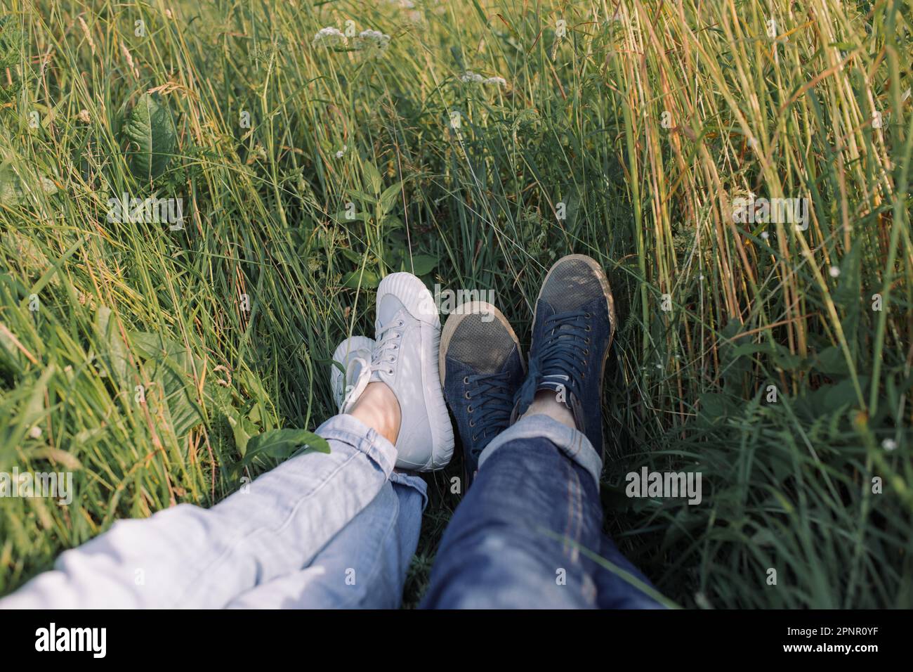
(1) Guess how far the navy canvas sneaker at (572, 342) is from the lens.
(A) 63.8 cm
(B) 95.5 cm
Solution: B
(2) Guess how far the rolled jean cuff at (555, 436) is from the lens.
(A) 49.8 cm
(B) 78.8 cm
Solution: B
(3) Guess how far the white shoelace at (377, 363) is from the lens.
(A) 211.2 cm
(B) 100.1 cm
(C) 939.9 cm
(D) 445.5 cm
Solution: B
